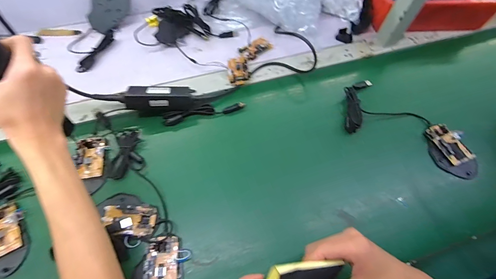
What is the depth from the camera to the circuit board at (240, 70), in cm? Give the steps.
Edges: (239, 56), (239, 85)
Actual size parallel to the image plane ~ 6.3 cm
Size in pixels = 85 - 56 = 29 px
Focal length ~ 260 px
Depth = focal length * actual size / size in pixels = 260 * 6.3 / 29 = 56.5 cm
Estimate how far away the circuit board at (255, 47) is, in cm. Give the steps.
Edges: (240, 54), (267, 40)
Actual size parallel to the image plane ~ 7.0 cm
Size in pixels = sqrt((267 - 240)**2 + (54 - 40)**2) = 30 px
Depth = focal length * actual size / size in pixels = 260 * 7.0 / 30 = 60.7 cm
